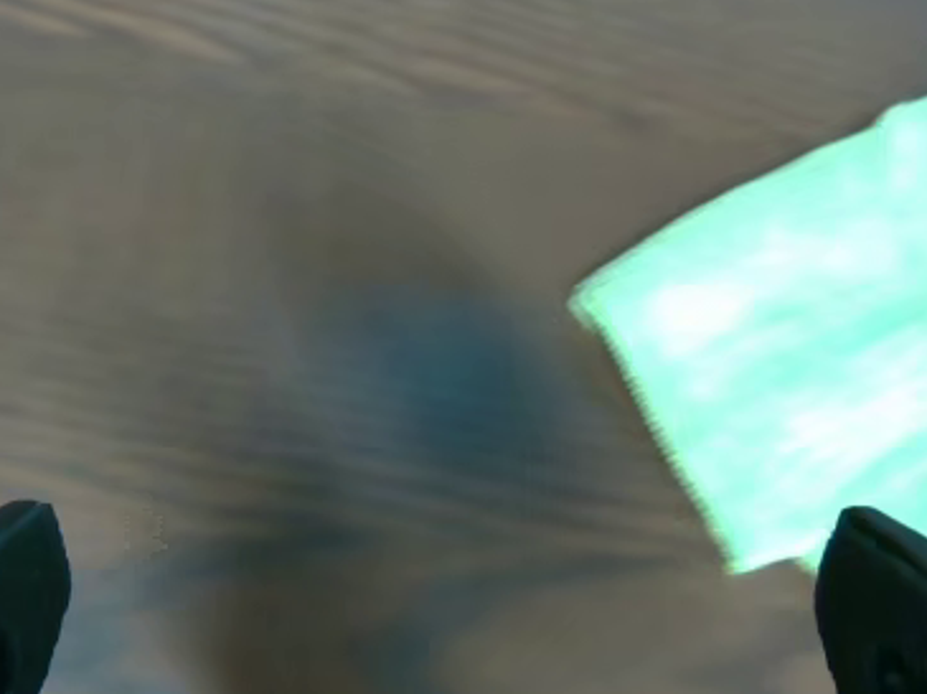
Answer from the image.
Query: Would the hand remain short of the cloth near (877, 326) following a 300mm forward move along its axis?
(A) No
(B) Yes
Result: A
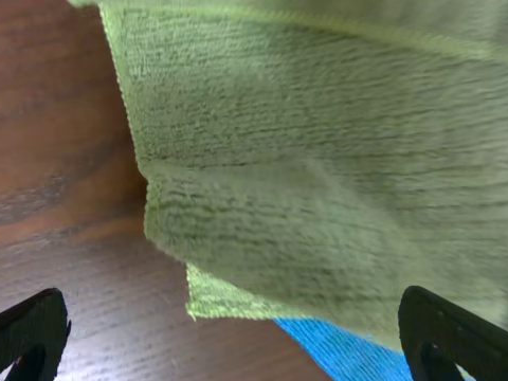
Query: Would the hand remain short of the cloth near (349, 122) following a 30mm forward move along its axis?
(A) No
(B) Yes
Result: B
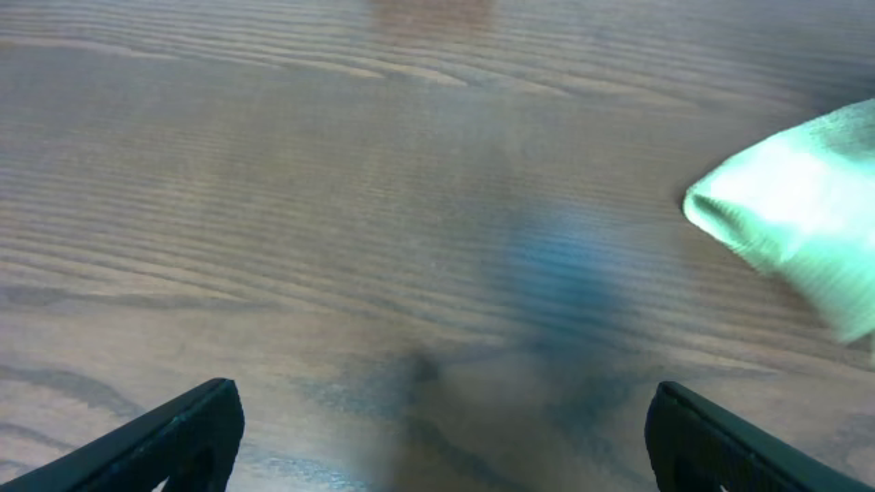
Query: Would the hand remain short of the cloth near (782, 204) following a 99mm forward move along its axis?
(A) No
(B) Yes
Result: B
